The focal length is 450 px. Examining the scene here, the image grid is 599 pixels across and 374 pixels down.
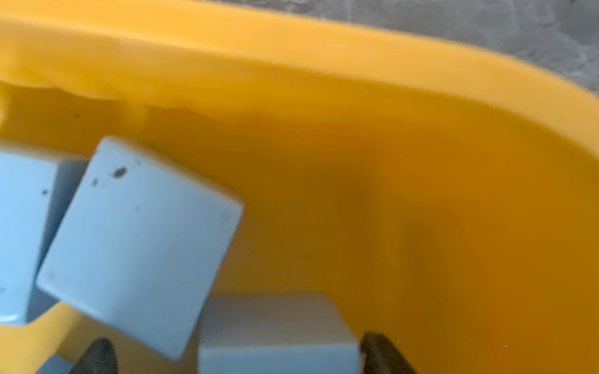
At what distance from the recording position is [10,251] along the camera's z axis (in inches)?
3.16

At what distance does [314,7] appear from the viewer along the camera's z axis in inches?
4.53

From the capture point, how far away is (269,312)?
0.10m

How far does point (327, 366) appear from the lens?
0.09 m

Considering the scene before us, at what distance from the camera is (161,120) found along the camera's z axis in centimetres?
11.0

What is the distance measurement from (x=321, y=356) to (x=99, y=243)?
0.146 feet

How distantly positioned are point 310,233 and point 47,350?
7.0 centimetres

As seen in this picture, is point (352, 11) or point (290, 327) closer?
point (290, 327)

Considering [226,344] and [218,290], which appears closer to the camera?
[226,344]

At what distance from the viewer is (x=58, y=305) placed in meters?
0.11

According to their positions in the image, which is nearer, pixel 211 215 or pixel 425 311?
pixel 211 215

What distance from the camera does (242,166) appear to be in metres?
0.11

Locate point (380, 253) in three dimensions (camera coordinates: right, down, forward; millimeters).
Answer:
(19, 14, 120)

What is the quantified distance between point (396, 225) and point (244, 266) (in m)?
0.04

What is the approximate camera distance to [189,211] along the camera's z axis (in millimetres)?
84

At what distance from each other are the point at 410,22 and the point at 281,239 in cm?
6.2

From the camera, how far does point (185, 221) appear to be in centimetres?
8.3

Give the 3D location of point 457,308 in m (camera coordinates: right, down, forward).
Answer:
(0.037, 0.026, 0.121)

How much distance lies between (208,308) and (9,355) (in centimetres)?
5.2

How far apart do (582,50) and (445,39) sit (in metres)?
0.04

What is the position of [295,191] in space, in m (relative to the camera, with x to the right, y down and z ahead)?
(-0.002, 0.000, 0.116)
